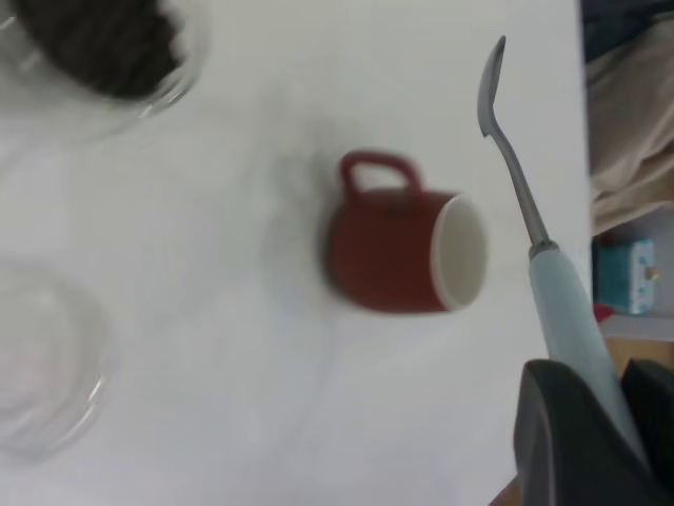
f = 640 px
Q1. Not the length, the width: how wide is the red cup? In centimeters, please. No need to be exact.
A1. 11

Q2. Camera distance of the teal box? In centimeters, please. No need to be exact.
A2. 164

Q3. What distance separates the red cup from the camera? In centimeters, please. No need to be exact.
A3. 41

